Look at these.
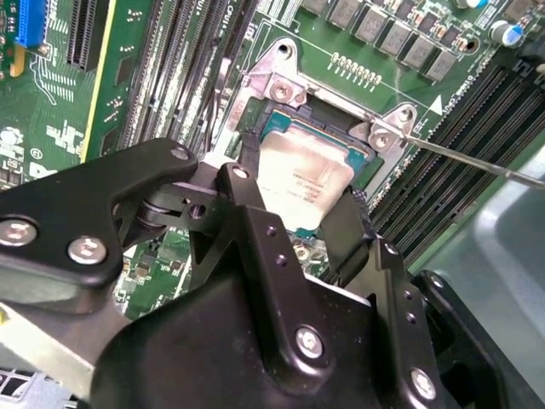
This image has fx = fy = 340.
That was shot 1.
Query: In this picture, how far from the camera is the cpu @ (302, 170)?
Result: Its depth is about 5.8 inches.
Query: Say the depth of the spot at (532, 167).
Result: It's roughly 5.9 inches from the lens.
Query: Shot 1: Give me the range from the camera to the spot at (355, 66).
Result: 5.1 inches or so.
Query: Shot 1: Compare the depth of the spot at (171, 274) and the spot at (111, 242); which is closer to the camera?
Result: The spot at (111, 242), by the look of it.
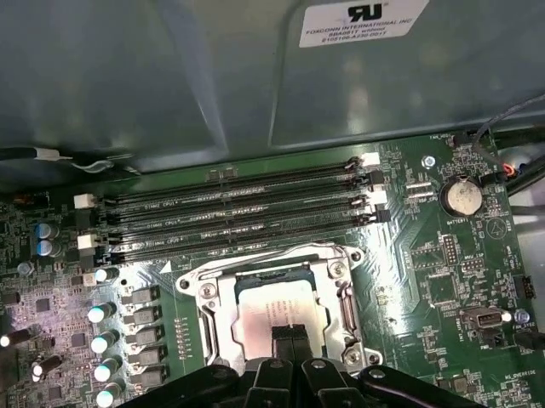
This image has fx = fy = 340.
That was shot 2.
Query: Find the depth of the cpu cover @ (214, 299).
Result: It's about 7.0 inches away.
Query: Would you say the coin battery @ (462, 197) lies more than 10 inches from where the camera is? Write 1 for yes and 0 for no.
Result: 0
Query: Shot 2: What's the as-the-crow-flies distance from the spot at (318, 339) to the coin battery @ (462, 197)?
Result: My estimate is 4.4 inches.
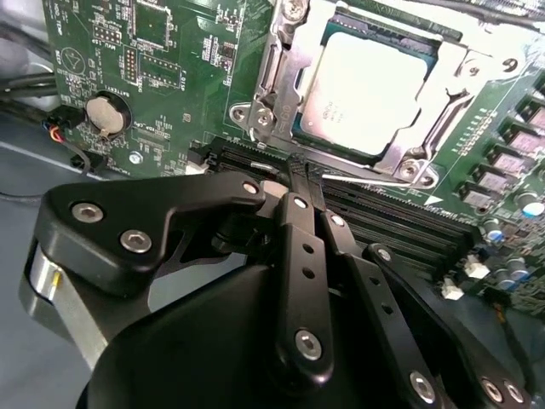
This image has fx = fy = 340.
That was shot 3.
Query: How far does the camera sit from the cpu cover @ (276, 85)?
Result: 5.5 inches, roughly.
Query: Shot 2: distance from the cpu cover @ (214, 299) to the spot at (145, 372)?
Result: Straight line: 1.9 inches.
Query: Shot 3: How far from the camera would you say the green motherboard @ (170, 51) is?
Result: Maybe 5.8 inches.
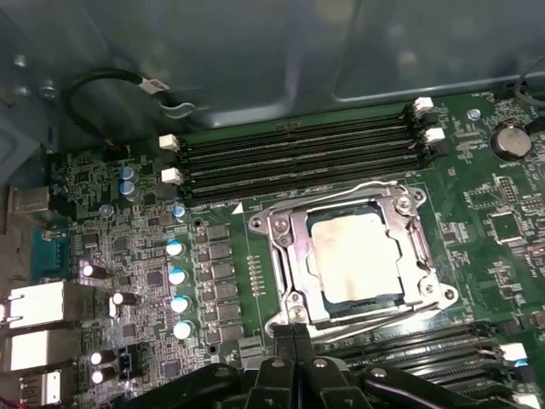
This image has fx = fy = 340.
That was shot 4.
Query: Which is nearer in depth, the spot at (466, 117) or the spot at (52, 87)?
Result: The spot at (52, 87) is closer.
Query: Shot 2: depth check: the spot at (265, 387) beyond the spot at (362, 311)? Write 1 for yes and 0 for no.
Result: 0
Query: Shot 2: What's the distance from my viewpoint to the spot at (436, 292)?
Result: 7.4 inches or so.
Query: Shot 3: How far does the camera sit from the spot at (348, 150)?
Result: 6.0 inches from the camera.
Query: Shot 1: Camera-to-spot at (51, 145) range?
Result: Estimated at 5.9 inches.
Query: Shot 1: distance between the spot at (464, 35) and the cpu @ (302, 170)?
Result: Somewhere around 3.1 inches.
